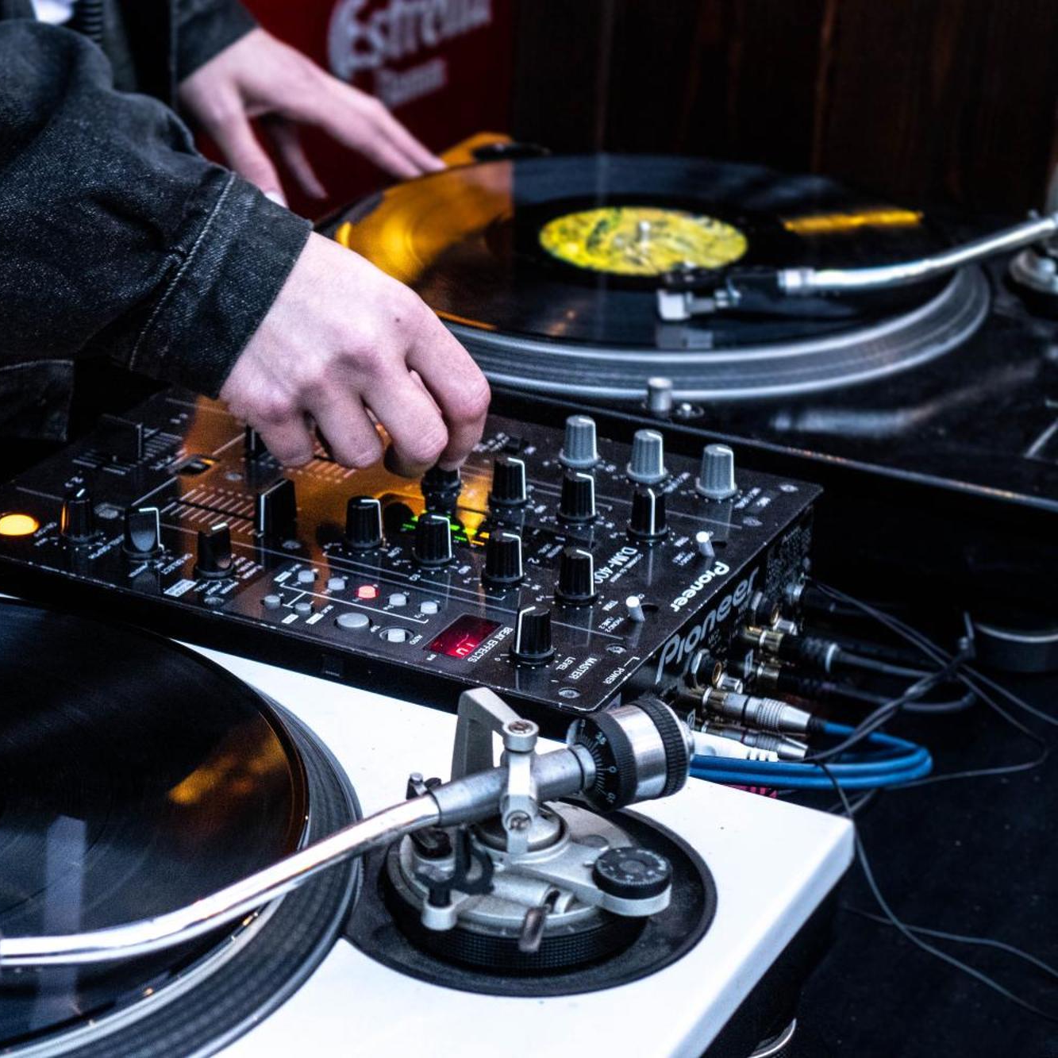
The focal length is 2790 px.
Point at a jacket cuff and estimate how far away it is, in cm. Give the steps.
Location: (218, 288)
Opposite edges: (164, 380), (269, 201)
Apparent size = sqrt((269 - 164)^2 + (380 - 201)^2) = 208 px
True size: about 8.3 cm
Depth = focal length * true size / apparent size = 2790 * 8.3 / 208 = 111.3 cm
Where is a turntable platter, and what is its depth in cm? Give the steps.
Location: (613, 251)
Opposite edges: (328, 228), (985, 309)
Apparent size = sqrt((985 - 328)^2 + (309 - 228)^2) = 662 px
True size: about 34.3 cm
Depth = focal length * true size / apparent size = 2790 * 34.3 / 662 = 144.6 cm
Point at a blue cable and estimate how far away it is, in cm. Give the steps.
Location: (820, 777)
Opposite edges: (693, 774), (931, 761)
Apparent size = sqrt((931 - 693)^2 + (774 - 761)^2) = 238 px
True size: about 9.7 cm
Depth = focal length * true size / apparent size = 2790 * 9.7 / 238 = 113.7 cm
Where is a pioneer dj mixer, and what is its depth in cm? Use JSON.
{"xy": [405, 552], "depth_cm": 112.9}
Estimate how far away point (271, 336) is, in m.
1.113
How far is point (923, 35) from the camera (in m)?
1.944
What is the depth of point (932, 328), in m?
1.365
